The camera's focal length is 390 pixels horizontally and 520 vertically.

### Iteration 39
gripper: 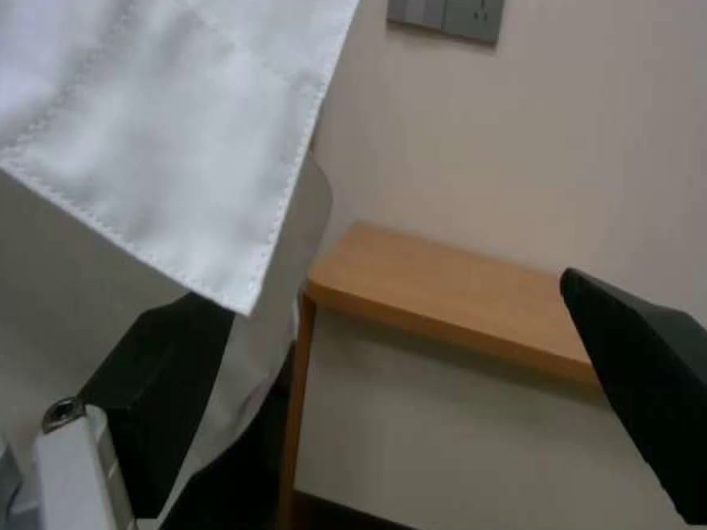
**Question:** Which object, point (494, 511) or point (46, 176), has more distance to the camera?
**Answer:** I think point (494, 511).

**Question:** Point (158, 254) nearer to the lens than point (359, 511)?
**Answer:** Yes.

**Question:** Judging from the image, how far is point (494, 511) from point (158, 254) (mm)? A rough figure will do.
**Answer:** That's roughly 361 millimeters.


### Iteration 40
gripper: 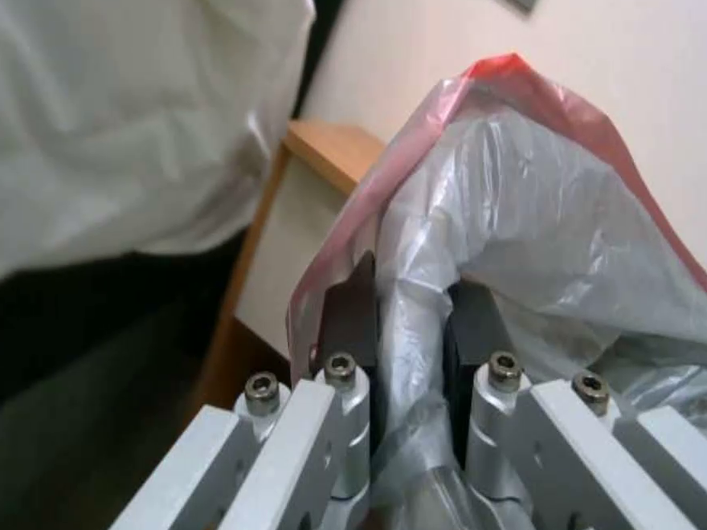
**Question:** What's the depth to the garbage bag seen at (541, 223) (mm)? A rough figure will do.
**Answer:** It's 124 millimeters away.

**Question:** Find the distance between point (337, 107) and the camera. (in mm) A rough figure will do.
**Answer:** Roughly 690 millimeters.

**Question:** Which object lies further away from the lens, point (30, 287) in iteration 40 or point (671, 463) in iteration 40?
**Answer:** Point (30, 287) in iteration 40 is the farther one.

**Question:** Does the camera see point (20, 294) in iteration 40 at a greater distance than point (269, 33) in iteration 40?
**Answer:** Yes.

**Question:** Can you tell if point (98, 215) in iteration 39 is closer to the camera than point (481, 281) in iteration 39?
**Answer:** Yes.

